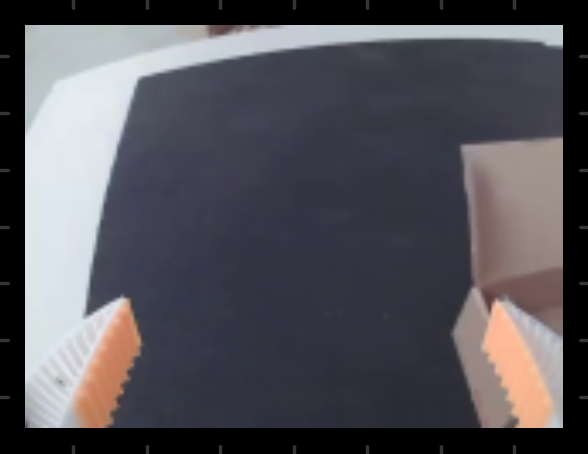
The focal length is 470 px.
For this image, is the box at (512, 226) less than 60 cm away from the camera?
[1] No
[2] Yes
2

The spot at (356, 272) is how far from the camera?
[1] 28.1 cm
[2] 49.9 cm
2

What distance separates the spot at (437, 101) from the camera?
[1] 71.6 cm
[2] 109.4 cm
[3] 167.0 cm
1

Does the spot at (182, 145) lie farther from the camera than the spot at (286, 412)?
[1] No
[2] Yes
2

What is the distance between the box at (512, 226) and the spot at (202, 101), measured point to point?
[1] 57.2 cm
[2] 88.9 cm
1

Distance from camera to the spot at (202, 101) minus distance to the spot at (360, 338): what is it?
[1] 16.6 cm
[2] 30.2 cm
2

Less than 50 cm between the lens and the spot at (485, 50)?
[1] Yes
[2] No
2

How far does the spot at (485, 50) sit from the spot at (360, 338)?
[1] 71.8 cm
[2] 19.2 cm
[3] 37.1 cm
1

